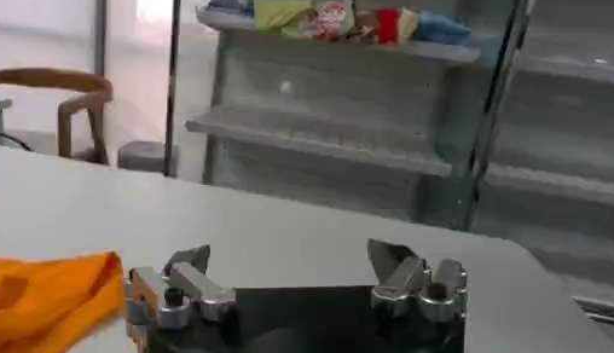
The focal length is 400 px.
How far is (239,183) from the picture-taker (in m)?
1.77

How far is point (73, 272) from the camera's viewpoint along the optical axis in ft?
1.26

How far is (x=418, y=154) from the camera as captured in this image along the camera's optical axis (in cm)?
141.3

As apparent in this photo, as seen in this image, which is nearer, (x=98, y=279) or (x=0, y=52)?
(x=98, y=279)

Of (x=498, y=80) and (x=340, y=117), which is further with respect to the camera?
(x=340, y=117)

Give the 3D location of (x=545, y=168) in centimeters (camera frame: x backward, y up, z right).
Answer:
(-140.4, 2.7, 81.0)

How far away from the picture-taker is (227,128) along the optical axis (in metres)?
1.35

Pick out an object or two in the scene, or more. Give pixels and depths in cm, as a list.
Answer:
- orange T-shirt [1, 307]: 33.0 cm

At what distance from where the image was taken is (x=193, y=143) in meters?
1.52

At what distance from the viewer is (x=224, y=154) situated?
1740 millimetres

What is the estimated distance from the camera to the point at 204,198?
0.62 m

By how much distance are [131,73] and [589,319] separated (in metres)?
2.01

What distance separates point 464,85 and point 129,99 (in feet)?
5.12

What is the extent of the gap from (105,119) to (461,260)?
6.497 feet

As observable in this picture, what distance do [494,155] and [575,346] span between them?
3.356 feet

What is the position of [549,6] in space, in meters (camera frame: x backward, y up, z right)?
(-1.219, 0.507, 0.721)

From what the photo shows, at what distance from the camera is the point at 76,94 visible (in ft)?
6.28

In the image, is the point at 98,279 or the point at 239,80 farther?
the point at 239,80
